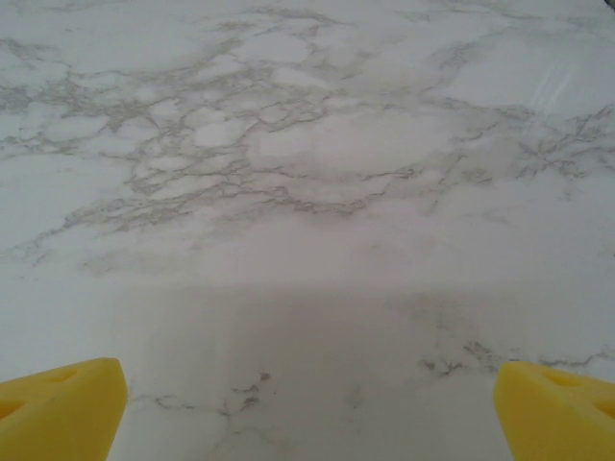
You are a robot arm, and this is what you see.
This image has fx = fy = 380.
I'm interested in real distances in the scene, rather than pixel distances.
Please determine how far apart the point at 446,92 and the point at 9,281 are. 27.1 centimeters
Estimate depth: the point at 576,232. 18.5 centimeters
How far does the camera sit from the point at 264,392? 14.8 centimeters
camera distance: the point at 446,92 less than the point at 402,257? no
